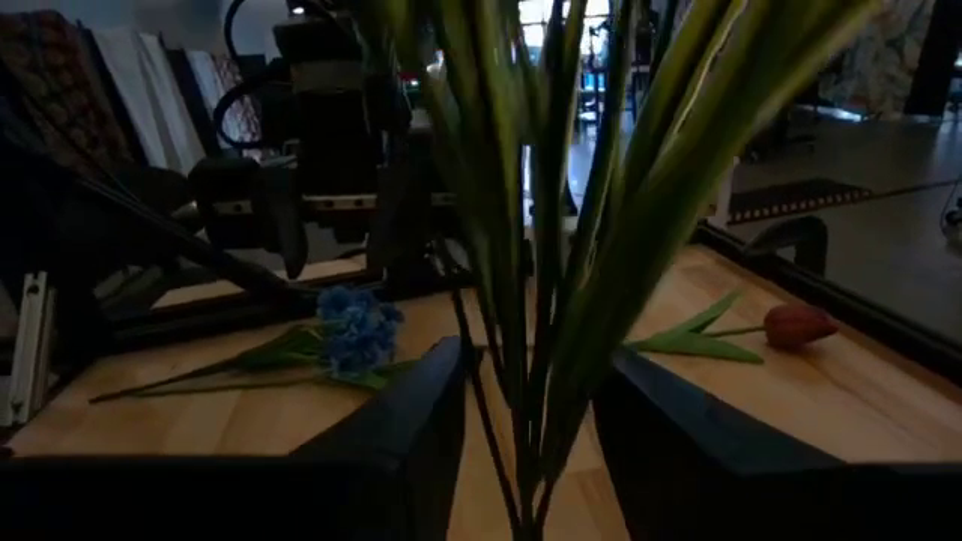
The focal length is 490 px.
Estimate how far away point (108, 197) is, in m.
0.486
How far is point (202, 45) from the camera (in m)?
4.268
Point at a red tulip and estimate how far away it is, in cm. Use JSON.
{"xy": [800, 323], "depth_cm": 37.9}
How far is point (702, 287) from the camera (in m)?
0.506
